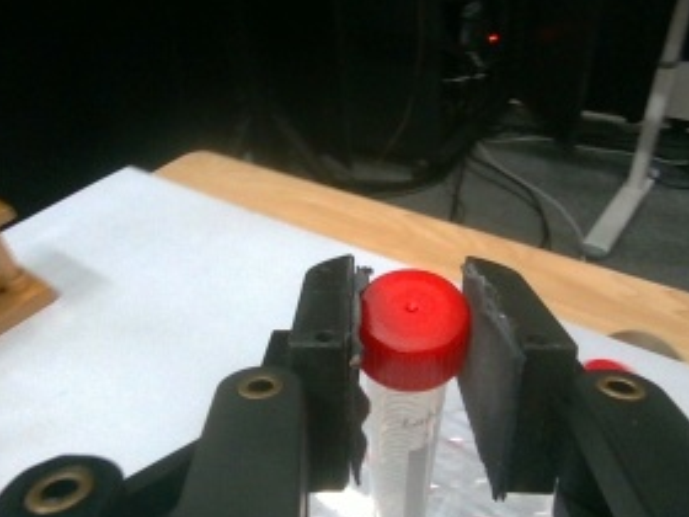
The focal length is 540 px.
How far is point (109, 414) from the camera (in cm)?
33.6
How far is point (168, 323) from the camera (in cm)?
39.9
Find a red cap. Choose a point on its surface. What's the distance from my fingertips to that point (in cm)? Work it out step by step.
Where the fingertips would meet: at (398, 305), depth ≈ 11.2 cm
Red cap: at (412, 304), depth ≈ 8.0 cm
Forward = object depth - fingertip depth = 8.0 - 11.2 = -3.2 cm
Right of the fingertips ≈ 0.0 cm
Down from the fingertips ≈ -0.2 cm
Distance = sqrt(forward^2 + right^2 + down^2) = sqrt((-3.2)^2 + 0.0^2 + (-0.2)^2) = 3.2 cm
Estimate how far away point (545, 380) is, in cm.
6.8
